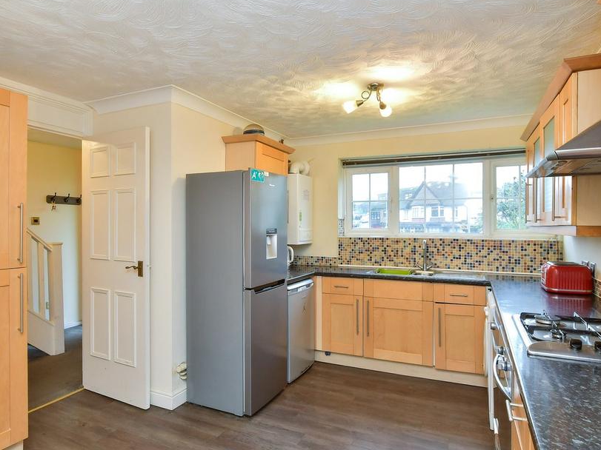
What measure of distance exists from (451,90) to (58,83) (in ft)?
9.28

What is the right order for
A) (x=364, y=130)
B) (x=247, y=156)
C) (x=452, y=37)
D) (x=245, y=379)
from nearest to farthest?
(x=452, y=37)
(x=245, y=379)
(x=247, y=156)
(x=364, y=130)

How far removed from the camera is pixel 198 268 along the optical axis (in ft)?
9.46

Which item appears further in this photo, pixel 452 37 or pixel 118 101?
pixel 118 101

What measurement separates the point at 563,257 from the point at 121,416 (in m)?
3.87

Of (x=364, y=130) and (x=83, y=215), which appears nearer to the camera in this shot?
(x=83, y=215)

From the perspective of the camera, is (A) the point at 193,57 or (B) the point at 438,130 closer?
(A) the point at 193,57

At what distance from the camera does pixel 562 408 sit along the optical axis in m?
1.03

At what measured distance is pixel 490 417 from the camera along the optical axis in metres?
2.44

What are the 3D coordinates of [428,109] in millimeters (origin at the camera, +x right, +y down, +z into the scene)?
(1098, -993, 3284)

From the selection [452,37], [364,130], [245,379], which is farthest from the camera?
[364,130]

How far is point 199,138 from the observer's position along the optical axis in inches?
123

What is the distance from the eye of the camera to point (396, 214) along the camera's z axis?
4149mm

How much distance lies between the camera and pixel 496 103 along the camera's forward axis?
314 cm

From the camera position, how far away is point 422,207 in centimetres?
406

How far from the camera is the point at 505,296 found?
102 inches

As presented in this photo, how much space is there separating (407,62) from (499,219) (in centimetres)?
215

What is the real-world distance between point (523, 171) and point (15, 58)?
13.1 ft

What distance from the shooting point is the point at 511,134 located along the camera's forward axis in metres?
3.57

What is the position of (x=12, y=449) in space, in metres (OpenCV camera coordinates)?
(-1.64, 1.28, 2.12)

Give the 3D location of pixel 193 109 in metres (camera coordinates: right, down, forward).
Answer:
(-0.85, -0.92, 3.03)

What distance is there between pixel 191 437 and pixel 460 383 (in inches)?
90.9

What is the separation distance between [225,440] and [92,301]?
1.59 m
